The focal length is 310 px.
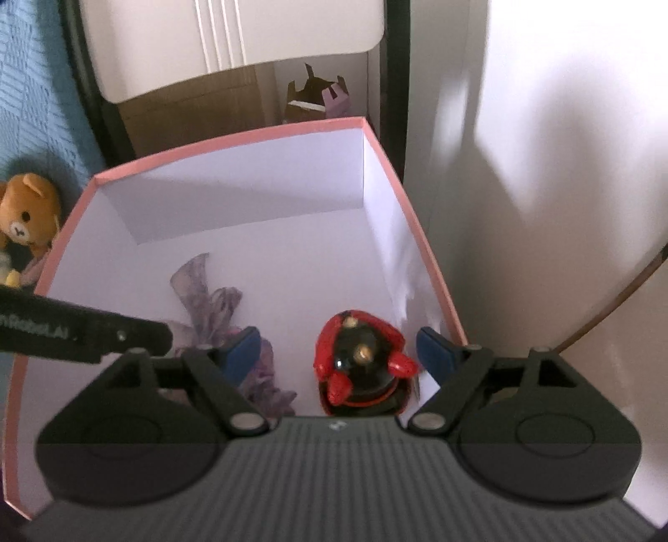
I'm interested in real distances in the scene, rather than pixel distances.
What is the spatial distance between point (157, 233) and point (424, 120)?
1.413 feet

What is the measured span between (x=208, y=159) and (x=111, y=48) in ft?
0.550

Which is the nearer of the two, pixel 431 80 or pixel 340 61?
pixel 431 80

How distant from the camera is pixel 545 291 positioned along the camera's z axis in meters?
0.237

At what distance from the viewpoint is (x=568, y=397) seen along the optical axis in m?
0.055

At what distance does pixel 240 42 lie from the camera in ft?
0.713

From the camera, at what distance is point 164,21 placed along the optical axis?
184mm

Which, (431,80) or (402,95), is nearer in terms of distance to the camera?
(402,95)

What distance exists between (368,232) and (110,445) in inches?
12.08

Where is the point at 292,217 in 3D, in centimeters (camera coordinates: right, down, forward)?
(-5.2, -5.0, 35.0)

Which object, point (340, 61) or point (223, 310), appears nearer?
point (223, 310)

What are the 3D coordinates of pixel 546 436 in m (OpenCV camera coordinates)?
(0.042, 0.036, 0.045)

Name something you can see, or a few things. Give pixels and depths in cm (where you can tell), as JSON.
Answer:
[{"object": "brown teddy bear", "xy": [27, 217]}, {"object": "white chair", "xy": [234, 37], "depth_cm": 21.3}]

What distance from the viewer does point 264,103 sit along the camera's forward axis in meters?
0.659

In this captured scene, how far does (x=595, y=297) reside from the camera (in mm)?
169

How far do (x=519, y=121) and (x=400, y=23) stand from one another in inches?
5.68

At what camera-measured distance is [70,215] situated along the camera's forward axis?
0.217m

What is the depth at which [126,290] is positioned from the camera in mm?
288
